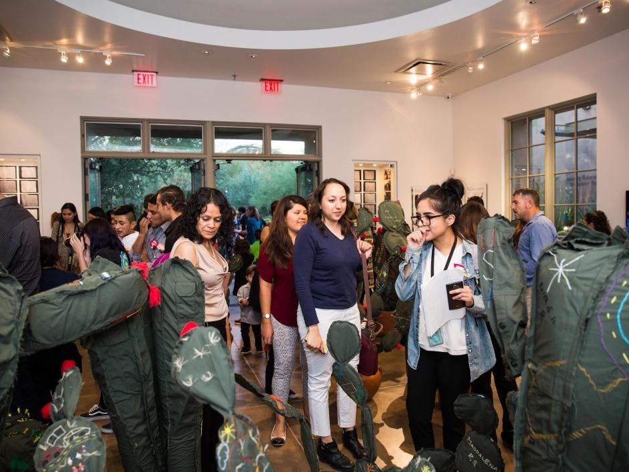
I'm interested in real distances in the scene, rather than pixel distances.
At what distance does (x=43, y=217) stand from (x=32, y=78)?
199cm

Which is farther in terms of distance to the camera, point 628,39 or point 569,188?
point 569,188

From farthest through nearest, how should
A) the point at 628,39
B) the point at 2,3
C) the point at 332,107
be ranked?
the point at 332,107
the point at 628,39
the point at 2,3

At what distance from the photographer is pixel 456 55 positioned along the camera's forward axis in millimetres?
6410

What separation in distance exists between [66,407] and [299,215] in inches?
83.2

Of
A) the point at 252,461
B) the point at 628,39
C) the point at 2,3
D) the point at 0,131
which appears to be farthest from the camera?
the point at 0,131

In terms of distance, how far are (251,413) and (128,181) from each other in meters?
5.59

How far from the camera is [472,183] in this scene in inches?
331

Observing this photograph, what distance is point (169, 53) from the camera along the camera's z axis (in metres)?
6.12

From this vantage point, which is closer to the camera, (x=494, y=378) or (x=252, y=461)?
(x=252, y=461)

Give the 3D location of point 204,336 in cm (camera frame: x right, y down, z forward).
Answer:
(-15, 14, 64)

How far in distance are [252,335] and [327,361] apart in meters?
3.08

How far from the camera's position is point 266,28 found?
20.1 feet

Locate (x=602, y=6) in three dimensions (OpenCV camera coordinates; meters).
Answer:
(2.95, -2.36, 4.67)

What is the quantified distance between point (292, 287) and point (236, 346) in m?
2.29

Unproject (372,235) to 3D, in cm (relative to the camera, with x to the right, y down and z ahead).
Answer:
(49, 0, 388)

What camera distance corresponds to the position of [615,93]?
5.67 m

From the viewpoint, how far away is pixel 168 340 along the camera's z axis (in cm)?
109

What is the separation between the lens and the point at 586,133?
6.27 meters

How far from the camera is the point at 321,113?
26.2ft

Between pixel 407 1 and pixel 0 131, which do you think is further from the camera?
pixel 0 131

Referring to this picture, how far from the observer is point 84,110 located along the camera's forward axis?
682 centimetres

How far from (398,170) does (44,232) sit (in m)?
5.92
